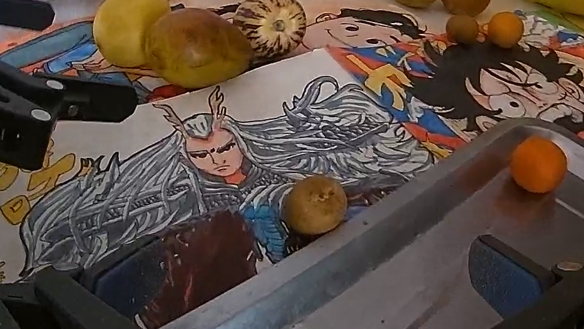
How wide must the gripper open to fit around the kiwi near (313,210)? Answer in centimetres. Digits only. 2.7
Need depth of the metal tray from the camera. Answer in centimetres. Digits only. 18.6
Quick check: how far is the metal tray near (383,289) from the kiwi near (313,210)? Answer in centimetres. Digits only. 4.5
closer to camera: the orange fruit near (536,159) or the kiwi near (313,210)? kiwi
